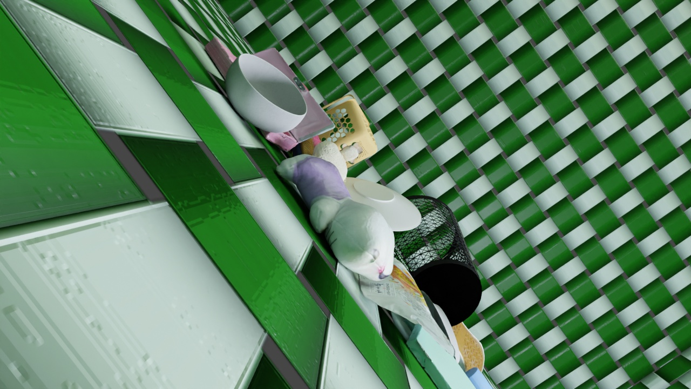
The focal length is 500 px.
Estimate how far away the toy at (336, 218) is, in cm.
71.5
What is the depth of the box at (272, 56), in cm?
91.5
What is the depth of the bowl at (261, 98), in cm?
76.9
